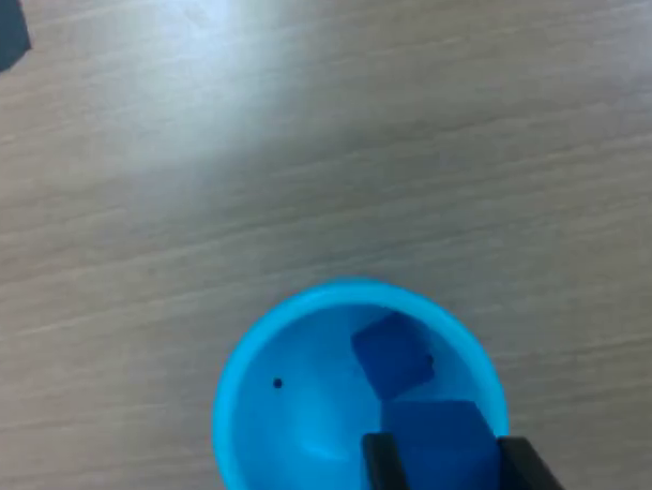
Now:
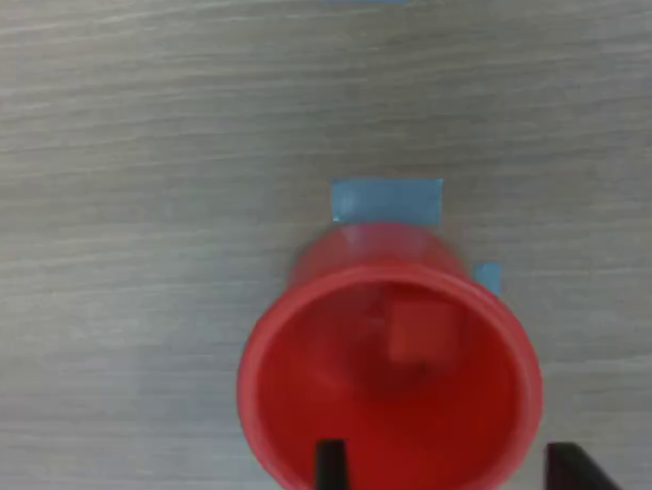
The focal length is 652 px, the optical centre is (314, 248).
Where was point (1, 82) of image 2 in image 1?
out of view
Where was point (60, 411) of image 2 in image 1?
out of view
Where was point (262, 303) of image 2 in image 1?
out of view
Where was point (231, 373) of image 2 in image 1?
out of view
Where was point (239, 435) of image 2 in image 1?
out of view
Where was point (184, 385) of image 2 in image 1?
out of view
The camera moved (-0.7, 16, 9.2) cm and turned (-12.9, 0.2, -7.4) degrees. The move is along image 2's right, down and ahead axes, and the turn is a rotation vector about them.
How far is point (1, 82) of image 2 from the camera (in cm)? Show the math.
Same point in image 1: out of view, so can't triangulate
Depth by eye ≈ 25.3 cm
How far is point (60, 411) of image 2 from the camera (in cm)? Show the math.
Same point in image 1: out of view, so can't triangulate
Depth by eye ≈ 30.0 cm
